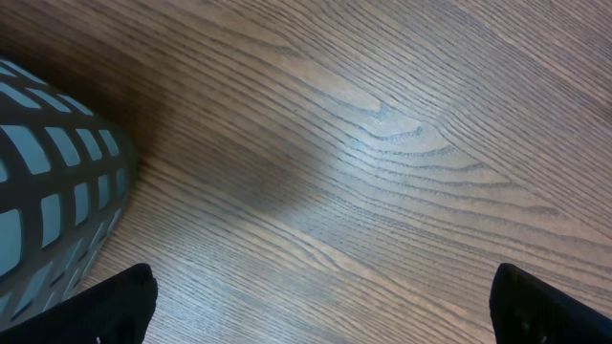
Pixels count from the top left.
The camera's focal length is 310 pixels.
**How far does the grey basket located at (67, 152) sit from the gripper fingertips? Report lengths in cm. Roughly is fine.**
12 centimetres.

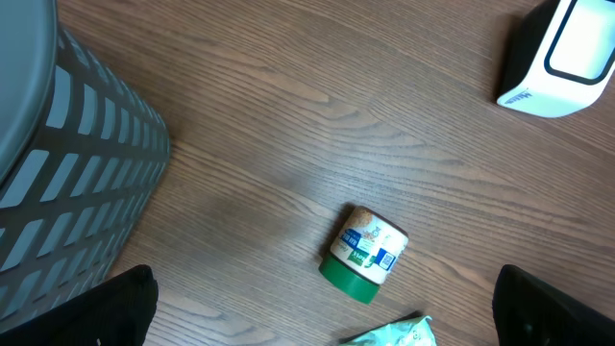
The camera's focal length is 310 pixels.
**How far does the grey basket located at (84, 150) sit from the gripper fingertips? Report lengths in cm. Roughly is fine.**
14 centimetres.

